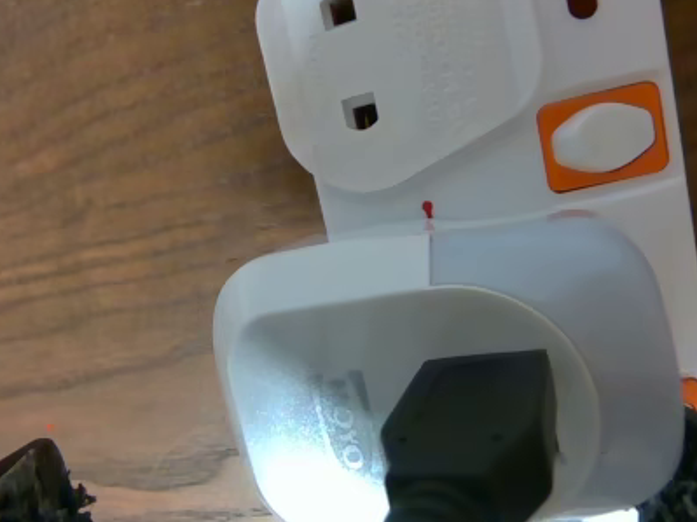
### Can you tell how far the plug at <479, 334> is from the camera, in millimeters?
Maybe 75 millimeters.

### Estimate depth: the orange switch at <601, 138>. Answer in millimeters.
I'd say 97 millimeters.

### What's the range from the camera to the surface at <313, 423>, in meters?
It's about 0.09 meters away.

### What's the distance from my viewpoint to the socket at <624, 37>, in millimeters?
95 millimeters.

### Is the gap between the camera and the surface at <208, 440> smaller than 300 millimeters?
yes

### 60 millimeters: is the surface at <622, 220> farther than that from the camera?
yes

